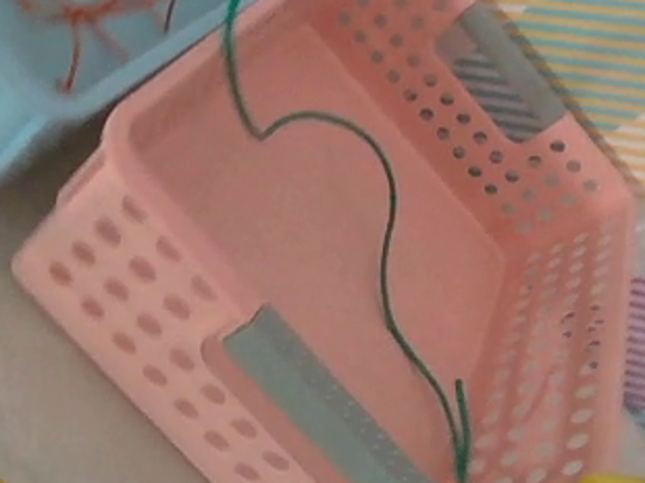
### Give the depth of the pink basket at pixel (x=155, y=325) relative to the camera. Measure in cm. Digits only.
24.5

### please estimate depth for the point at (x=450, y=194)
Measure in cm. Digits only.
49.1

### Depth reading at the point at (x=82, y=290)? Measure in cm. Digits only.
25.0

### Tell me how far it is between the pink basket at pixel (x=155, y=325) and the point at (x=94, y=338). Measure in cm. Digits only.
2.8

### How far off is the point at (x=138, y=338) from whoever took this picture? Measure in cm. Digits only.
25.1

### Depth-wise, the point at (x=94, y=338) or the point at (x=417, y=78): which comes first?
point at (x=94, y=338)

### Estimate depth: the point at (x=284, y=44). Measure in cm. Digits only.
43.9

